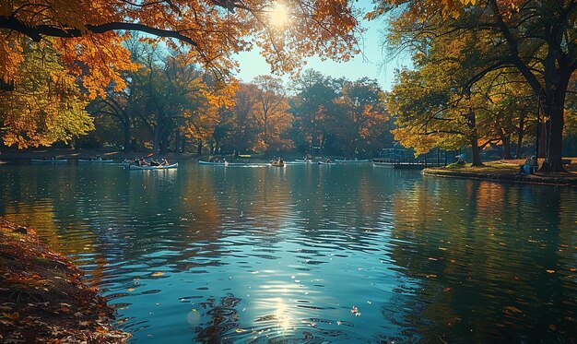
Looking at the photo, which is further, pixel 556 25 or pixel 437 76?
pixel 437 76

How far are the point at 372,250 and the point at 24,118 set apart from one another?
19.9 meters

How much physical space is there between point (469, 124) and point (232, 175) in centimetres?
2702

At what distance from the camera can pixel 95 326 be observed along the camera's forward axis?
585cm

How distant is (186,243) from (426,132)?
134 ft

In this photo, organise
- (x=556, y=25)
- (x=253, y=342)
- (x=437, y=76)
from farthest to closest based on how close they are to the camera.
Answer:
(x=437, y=76), (x=556, y=25), (x=253, y=342)

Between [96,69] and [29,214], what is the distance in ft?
21.1

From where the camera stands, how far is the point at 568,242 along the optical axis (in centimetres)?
1274

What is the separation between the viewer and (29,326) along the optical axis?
5.18 metres

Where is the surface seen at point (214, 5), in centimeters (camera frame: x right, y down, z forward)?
(-250, -561, 1480)

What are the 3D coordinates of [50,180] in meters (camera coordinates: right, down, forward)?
(-18.42, 0.64, 34.03)

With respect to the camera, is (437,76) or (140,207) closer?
(140,207)

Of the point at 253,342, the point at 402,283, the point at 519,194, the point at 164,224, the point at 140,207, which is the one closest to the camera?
the point at 253,342

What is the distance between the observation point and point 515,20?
32.5 meters

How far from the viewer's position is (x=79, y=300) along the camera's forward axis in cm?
668

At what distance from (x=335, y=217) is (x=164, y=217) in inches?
268

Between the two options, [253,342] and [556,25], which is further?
[556,25]

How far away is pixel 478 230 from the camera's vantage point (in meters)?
14.8

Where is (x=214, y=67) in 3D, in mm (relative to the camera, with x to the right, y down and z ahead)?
(-2761, -3875, 16375)

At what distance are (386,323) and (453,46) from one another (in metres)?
32.9

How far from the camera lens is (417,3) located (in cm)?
1020

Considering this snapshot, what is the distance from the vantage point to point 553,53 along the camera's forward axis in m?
32.8

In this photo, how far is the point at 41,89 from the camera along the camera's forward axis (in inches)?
998
